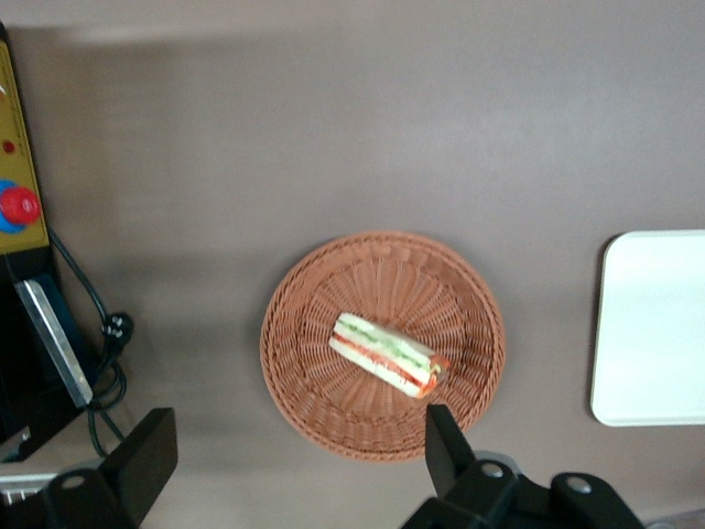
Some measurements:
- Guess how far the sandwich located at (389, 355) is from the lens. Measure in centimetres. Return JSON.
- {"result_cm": 47.0}
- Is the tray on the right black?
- No, it's white
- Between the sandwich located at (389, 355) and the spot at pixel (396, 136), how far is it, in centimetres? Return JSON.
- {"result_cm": 26.1}
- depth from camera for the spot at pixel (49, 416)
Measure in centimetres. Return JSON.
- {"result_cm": 50.5}
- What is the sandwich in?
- A round wicker basket
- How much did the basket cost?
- Can't tell from the photo
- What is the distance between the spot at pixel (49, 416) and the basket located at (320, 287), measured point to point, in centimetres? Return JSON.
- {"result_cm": 35.5}
